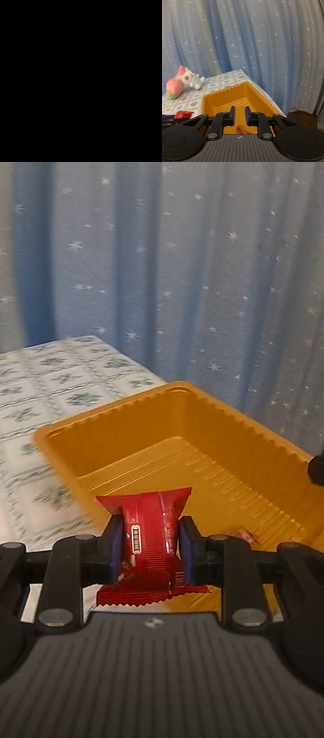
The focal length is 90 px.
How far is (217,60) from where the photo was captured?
734 millimetres

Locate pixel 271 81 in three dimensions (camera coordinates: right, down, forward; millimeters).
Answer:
(277, 1, 879)

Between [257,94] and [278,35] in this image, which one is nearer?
[257,94]

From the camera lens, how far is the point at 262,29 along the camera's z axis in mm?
673

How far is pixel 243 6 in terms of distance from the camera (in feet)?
2.015

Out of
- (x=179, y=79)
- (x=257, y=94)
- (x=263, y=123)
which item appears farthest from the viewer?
(x=179, y=79)

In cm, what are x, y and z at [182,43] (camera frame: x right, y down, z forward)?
(-56.3, -36.8, 70.0)

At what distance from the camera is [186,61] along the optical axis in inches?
31.16

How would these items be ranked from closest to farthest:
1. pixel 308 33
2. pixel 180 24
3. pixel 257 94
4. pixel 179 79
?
pixel 257 94
pixel 179 79
pixel 180 24
pixel 308 33

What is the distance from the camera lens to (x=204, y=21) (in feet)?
1.914

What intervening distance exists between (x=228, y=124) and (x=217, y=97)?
0.310 m

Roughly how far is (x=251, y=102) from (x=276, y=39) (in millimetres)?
579

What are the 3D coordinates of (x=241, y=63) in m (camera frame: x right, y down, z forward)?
(-0.014, -0.149, 0.814)

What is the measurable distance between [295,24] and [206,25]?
2.533 ft

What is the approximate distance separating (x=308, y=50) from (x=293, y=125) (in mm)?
976

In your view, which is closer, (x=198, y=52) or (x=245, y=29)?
(x=245, y=29)

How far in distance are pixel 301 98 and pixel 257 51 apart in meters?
0.805

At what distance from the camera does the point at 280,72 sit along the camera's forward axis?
31.33 inches

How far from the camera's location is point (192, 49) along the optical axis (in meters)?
0.751

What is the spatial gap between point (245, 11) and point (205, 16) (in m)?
0.339

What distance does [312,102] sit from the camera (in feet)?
3.003

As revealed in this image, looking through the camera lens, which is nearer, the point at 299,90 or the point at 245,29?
the point at 245,29

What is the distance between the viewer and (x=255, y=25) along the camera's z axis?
671 mm
